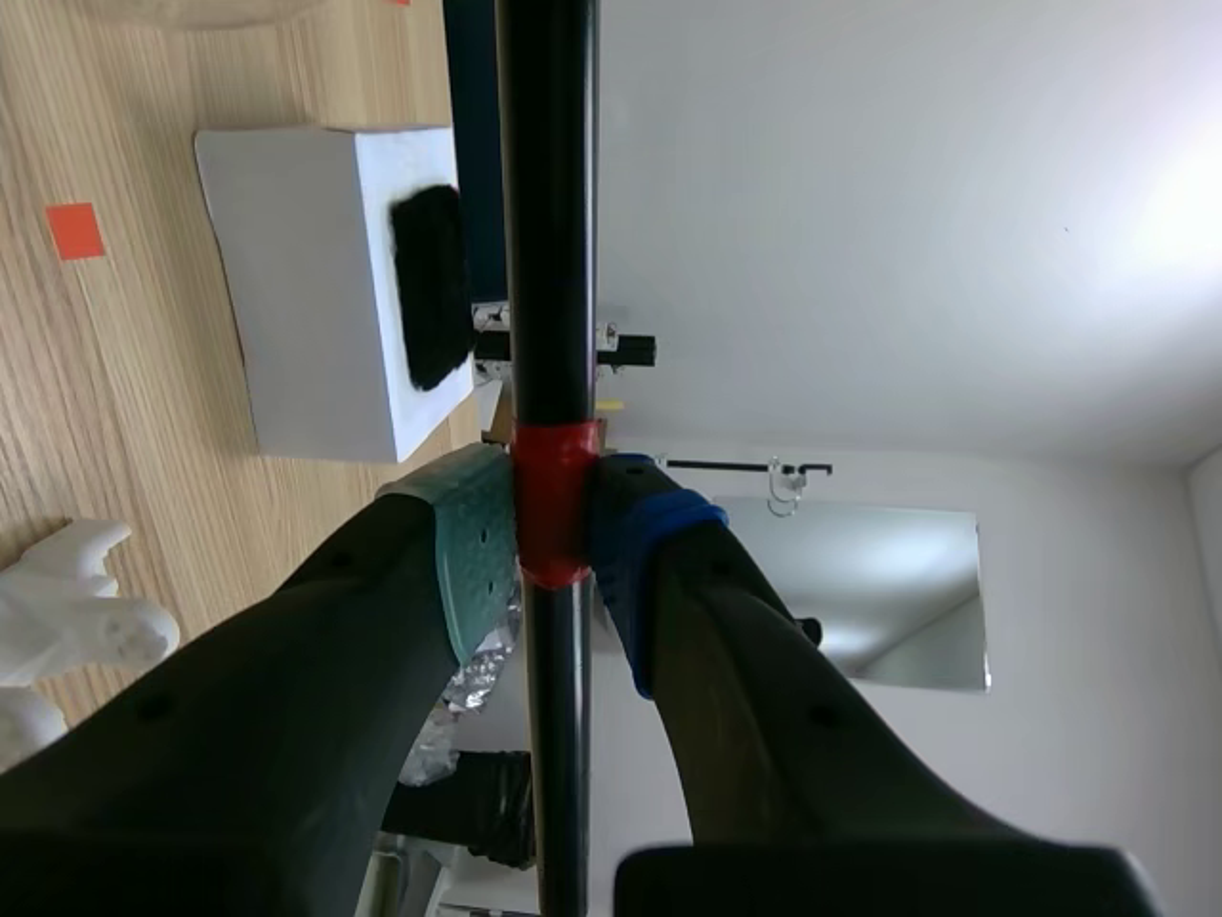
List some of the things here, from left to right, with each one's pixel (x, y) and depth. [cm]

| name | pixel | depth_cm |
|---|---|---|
| white plastic figurine | [62, 612] | 24.2 |
| red square sticker | [75, 232] | 26.7 |
| white box | [300, 216] | 32.8 |
| wall mirror | [894, 593] | 253.5 |

